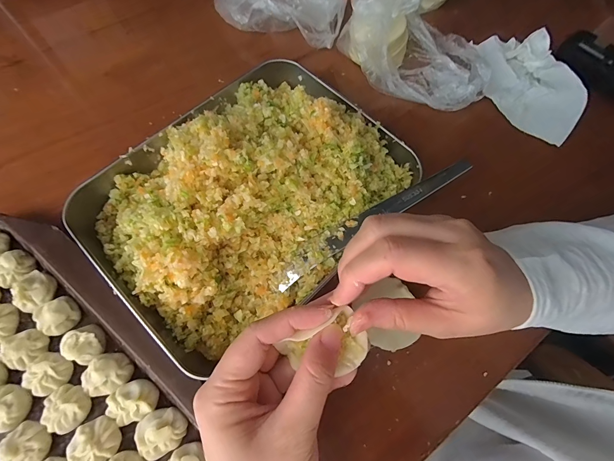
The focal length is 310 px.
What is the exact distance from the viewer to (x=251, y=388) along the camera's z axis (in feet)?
0.562

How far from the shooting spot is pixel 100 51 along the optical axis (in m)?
0.675

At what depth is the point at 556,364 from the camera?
406mm

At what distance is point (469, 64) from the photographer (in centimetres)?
35.6

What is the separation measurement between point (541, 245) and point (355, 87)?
0.892 feet

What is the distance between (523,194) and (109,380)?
1.325 ft

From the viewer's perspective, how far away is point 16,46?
37.6 centimetres

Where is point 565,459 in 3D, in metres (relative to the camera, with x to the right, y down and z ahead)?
(0.191, 0.169, 0.229)

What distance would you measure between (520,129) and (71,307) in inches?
18.91

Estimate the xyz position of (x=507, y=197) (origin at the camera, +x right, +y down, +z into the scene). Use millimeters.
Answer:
(206, -34, 318)

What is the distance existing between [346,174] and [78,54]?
0.733 meters

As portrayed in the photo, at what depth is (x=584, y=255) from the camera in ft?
0.712

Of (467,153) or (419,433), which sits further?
(467,153)

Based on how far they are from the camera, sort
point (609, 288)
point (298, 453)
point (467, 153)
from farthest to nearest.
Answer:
point (467, 153)
point (609, 288)
point (298, 453)

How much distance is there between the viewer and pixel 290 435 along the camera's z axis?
153mm

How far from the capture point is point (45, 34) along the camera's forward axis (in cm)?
61.0

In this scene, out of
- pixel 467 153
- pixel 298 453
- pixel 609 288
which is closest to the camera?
pixel 298 453

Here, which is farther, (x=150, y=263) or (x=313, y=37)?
(x=313, y=37)

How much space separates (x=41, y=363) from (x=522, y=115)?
519 mm

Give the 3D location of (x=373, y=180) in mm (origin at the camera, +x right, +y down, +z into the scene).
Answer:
(57, -43, 265)

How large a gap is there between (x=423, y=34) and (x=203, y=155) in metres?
0.311

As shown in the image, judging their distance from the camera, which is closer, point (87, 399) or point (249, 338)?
point (249, 338)

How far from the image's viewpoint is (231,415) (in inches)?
6.29
